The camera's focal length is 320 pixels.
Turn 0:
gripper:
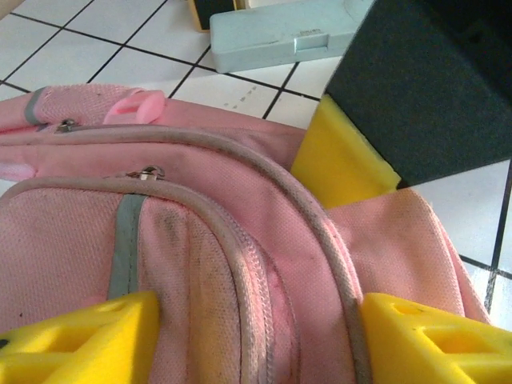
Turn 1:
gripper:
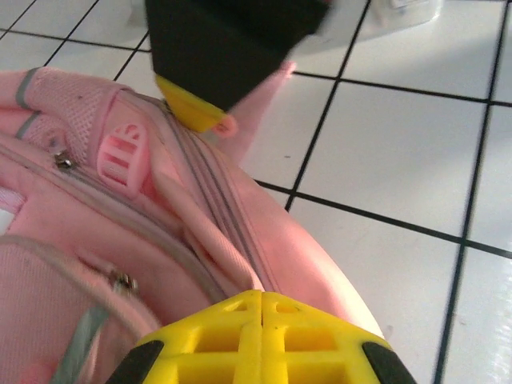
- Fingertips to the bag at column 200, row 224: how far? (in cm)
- 5.5 centimeters.
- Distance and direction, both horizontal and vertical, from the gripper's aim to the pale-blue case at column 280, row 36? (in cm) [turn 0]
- 2.2 centimeters to the right; 7.3 centimeters up.
